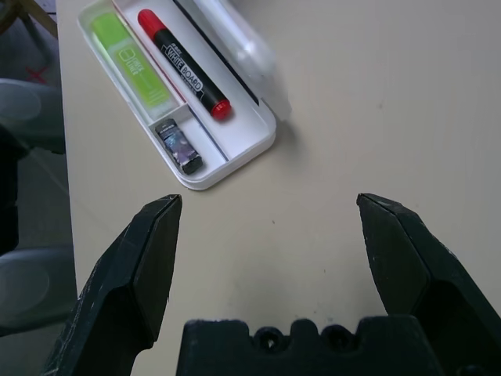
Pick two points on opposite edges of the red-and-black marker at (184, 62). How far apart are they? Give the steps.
True span: about 1.6 cm
Edges: (176, 69), (191, 57)
Span in the image = sqrt((191 - 176)^2 + (69 - 57)^2) = 19 px
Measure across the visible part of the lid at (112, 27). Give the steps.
True span: about 2.5 cm
Edges: (98, 37), (121, 22)
Span in the image = sqrt((121 - 98)^2 + (37 - 22)^2) = 27 px
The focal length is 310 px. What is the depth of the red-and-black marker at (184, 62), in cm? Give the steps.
Distance = focal length * true span / span in the image = 310 * 1.6 / 19 = 26.1 cm
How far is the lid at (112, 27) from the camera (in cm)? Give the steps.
Distance = focal length * true span / span in the image = 310 * 2.5 / 27 = 28.7 cm
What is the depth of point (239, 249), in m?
0.221
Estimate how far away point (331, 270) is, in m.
0.216
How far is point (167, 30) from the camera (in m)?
0.268
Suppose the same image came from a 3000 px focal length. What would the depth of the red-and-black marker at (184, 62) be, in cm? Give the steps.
Distance = focal length * true span / span in the image = 3000 * 1.6 / 19 = 252.6 cm
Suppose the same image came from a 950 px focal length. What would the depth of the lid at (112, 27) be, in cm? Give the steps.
Distance = focal length * true span / span in the image = 950 * 2.5 / 27 = 88.0 cm
